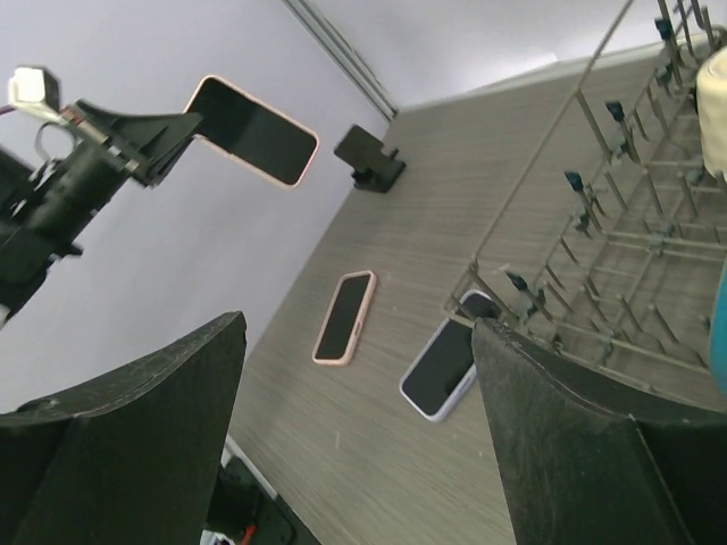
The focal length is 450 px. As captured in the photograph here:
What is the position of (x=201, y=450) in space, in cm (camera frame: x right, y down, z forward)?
(-4.1, 4.5, 11.1)

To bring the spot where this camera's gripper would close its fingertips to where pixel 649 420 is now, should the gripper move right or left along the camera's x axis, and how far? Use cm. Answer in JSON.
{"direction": "right", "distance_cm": 4.2}

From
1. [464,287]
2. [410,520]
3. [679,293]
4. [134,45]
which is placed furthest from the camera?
[134,45]

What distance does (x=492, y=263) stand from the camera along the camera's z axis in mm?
545

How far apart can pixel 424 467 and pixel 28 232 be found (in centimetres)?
45.4

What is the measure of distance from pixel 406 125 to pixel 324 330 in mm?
459

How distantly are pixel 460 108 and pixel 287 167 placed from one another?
0.41 meters

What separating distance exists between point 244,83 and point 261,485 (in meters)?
0.68

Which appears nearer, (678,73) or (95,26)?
(678,73)

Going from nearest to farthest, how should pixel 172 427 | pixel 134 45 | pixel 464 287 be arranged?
pixel 172 427 < pixel 464 287 < pixel 134 45

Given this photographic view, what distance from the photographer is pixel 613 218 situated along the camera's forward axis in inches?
18.34

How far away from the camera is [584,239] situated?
0.48 meters

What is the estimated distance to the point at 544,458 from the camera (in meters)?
0.09

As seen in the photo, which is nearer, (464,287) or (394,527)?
(394,527)

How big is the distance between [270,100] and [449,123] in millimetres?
341

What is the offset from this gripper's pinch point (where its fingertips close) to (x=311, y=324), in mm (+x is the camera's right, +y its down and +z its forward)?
(-85, 68, 583)

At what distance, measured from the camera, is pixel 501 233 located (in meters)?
0.56

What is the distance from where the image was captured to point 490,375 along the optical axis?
0.13 meters

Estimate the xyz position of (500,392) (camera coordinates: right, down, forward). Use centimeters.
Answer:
(3.7, 3.3, 12.0)

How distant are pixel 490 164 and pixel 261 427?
52.1 cm

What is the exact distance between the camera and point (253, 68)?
81.7cm

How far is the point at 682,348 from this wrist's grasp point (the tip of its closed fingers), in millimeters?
339

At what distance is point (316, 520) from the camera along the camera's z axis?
1.679ft

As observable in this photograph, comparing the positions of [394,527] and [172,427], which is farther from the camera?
[394,527]

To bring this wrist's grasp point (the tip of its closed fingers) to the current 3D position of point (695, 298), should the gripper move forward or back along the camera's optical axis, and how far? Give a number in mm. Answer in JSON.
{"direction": "forward", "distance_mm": 224}

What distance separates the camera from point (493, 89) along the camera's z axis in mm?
750

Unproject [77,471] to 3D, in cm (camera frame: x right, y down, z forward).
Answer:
(-4.2, 2.9, 6.4)
